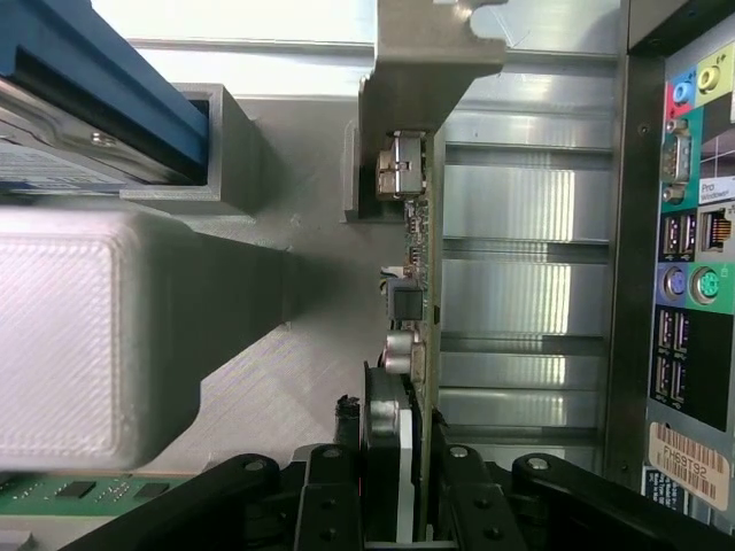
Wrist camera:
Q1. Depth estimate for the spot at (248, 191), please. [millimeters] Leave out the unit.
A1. 174

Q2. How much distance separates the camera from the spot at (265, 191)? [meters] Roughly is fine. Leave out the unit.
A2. 0.19

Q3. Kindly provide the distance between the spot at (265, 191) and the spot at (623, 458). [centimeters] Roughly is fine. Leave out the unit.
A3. 18

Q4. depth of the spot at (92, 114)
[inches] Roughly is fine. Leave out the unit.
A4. 4

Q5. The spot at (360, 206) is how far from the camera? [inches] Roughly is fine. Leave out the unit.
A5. 6

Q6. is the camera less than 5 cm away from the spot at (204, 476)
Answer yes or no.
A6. No.

